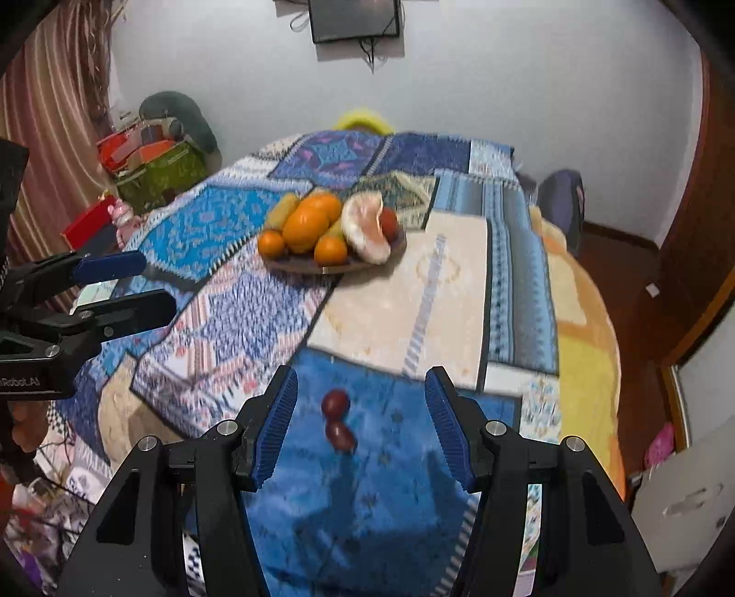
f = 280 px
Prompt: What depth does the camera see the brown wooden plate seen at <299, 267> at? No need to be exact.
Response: 29 cm

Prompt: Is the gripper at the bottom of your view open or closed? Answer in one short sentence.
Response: The gripper is open.

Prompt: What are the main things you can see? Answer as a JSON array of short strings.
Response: ["patterned tablecloth", "plate", "assorted fruit", "two dark red oval objects", "curtain", "wall-mounted screen", "gripper"]

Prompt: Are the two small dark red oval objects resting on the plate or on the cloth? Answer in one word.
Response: Cloth

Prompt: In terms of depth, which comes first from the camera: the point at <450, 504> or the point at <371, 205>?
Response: the point at <450, 504>

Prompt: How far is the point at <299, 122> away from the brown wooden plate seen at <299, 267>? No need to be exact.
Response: 132 cm

